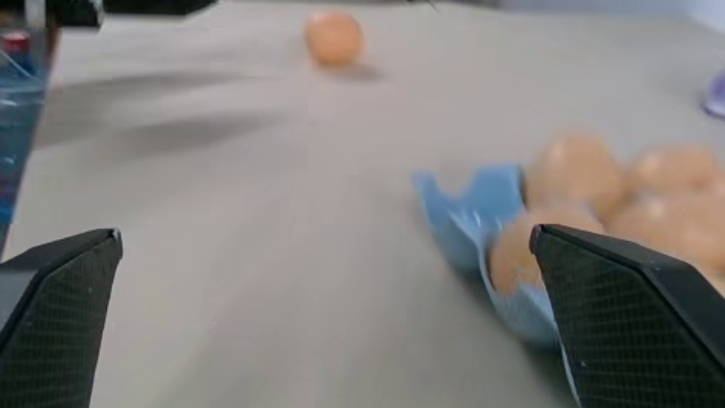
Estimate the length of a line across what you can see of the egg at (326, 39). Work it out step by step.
Physical size ~ 4.7 cm
Edge pixels: (305, 39), (364, 39)
Size in the image = 364 - 305 = 59 px
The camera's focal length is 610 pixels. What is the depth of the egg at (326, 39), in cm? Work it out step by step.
Depth = focal length * physical size / size in the image = 610 * 4.7 / 59 = 48.6 cm
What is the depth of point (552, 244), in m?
0.097
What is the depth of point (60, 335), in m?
0.076
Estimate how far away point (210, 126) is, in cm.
36.8
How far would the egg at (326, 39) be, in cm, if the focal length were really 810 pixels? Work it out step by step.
Depth = focal length * physical size / size in the image = 810 * 4.7 / 59 = 64.5 cm
